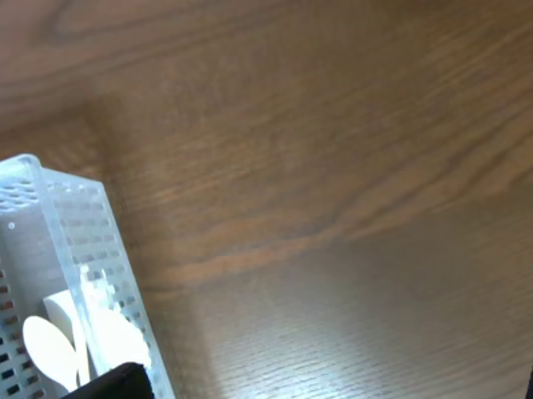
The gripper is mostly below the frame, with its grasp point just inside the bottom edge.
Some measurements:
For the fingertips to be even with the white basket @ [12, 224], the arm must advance 27.1 cm.
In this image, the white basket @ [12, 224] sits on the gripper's left.
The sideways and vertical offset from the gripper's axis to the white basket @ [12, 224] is 27.9 cm to the left and 7.4 cm down.
